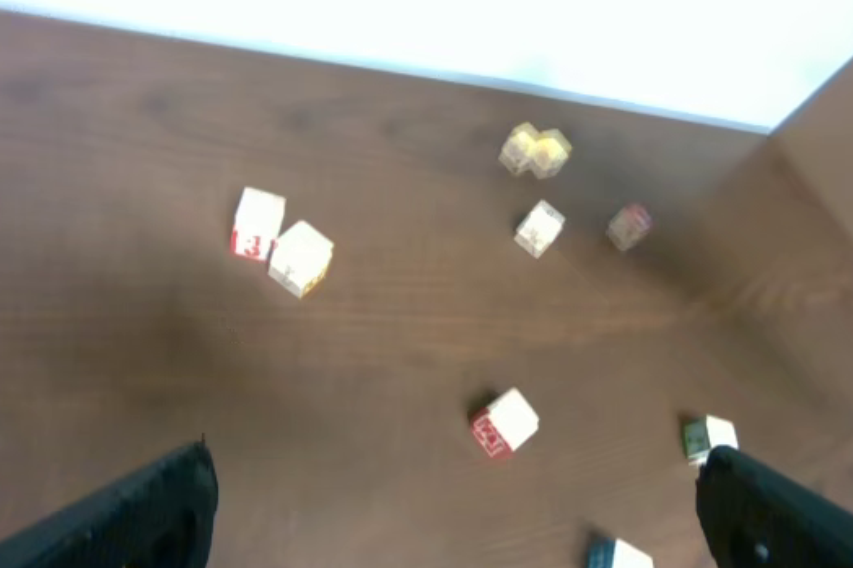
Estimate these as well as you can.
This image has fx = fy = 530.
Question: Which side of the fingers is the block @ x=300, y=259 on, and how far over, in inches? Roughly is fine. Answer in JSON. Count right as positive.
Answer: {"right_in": -4}

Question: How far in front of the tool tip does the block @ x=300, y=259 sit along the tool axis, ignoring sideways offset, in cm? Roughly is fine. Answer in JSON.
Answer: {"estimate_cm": 27}

